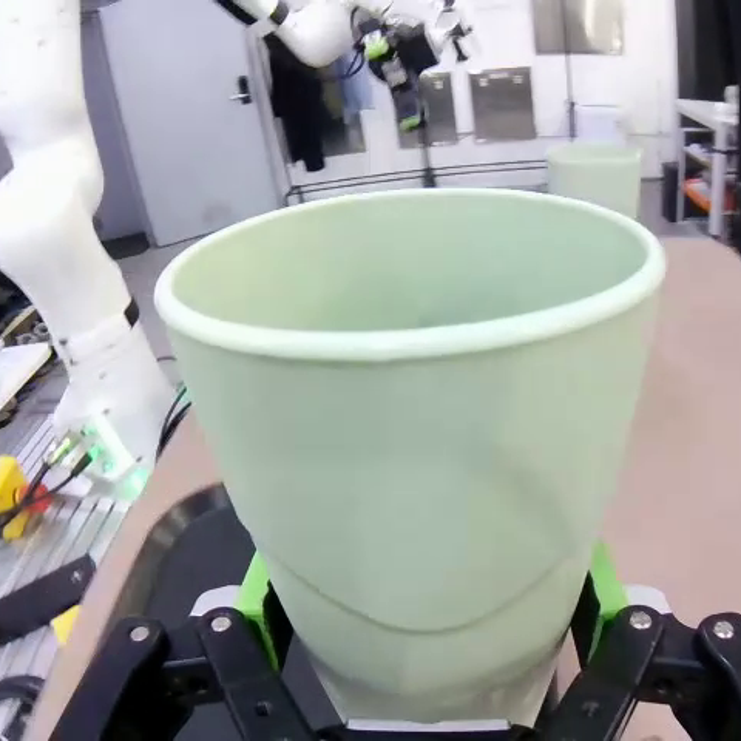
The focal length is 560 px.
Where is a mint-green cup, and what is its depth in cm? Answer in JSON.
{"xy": [412, 363], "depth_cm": 5.7}
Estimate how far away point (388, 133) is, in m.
3.601
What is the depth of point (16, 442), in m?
0.742
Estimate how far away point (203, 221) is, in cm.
389.0
